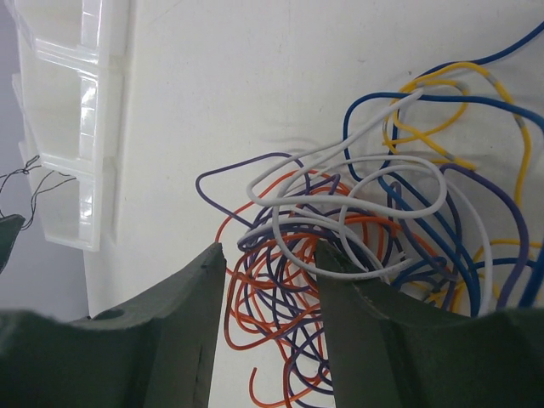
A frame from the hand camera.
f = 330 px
### Please tell me the depth of the spot at (127,161) as seen from the camera.
39.2 centimeters

### What's the distance from my viewpoint to the spot at (387,176)?
14.2 centimeters

### Does the spot at (456,255) sit beyond the 8 centimeters mark from the camera?
Yes

### which one closer to camera, the spot at (484,84) or the spot at (36,38)?
The spot at (484,84)

### How distant is the spot at (127,161) from the spot at (356,220)?
32.4 centimeters

### Say how far the spot at (484,84) is from the spot at (456,255).
5.9 centimeters

### whether the spot at (356,220) is farther from the viewer than the spot at (18,167)
No

### Distance from the spot at (387,176) to the spot at (18,167)?
73.1 centimeters

